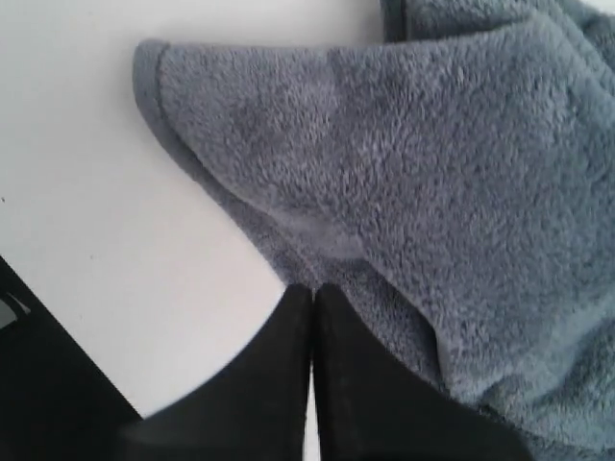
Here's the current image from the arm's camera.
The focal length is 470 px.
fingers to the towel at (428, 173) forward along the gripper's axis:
5.5 centimeters
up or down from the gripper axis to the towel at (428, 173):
Up
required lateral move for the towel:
Right
